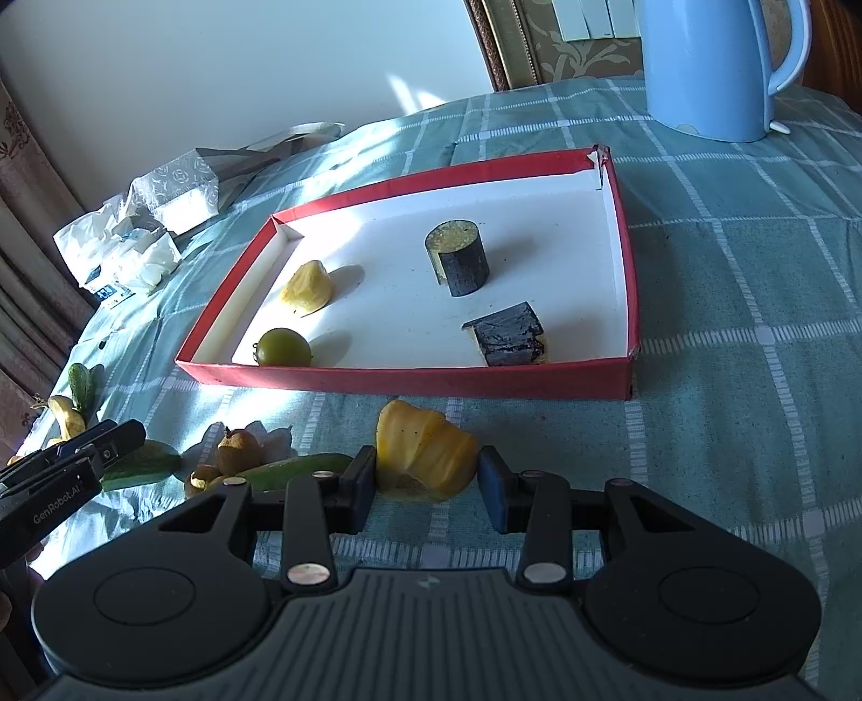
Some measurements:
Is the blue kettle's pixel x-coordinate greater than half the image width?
yes
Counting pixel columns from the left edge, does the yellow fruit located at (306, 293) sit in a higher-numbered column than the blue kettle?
no
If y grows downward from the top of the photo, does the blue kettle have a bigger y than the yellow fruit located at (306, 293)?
no
